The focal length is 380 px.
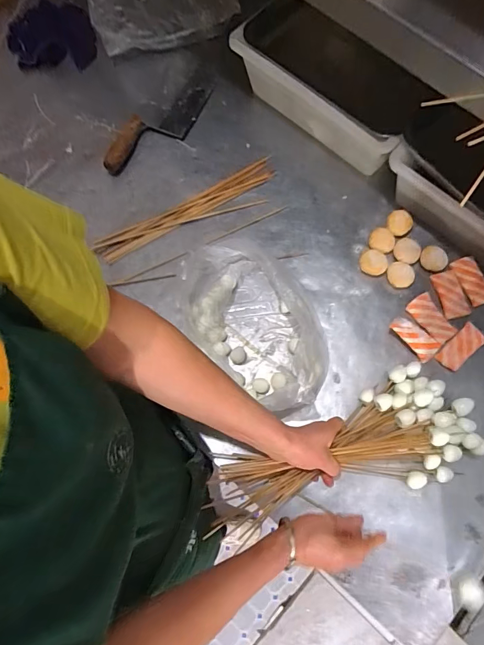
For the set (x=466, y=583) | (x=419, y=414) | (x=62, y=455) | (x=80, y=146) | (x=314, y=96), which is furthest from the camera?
(x=80, y=146)

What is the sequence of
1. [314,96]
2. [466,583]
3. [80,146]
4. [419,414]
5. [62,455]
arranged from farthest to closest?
[80,146] → [314,96] → [419,414] → [466,583] → [62,455]

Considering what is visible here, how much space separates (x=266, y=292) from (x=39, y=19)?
22.02 inches

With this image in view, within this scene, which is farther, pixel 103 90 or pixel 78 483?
pixel 103 90

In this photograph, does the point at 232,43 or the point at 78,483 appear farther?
the point at 232,43

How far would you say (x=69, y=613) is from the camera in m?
0.240

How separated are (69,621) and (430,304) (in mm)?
578

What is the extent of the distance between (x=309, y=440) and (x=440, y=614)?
293 mm

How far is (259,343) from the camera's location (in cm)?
59.9

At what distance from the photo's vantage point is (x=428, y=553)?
0.451 metres

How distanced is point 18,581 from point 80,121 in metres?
0.690

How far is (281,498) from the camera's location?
484 mm

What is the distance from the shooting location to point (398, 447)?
481 mm

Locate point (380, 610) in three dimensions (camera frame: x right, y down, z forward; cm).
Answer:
(18.3, 38.1, 43.2)

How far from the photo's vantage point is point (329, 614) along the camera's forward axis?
979mm

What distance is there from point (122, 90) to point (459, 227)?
597 mm

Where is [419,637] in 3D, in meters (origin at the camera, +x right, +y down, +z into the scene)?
(0.230, 0.409, 0.413)

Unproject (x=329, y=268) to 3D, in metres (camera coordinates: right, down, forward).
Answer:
(0.154, -0.085, 0.625)

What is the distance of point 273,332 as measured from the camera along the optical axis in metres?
0.602

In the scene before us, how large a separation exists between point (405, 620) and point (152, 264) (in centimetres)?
64.3

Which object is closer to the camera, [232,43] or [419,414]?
[419,414]

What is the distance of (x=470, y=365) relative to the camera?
54.1 centimetres

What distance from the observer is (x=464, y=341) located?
1.794 ft
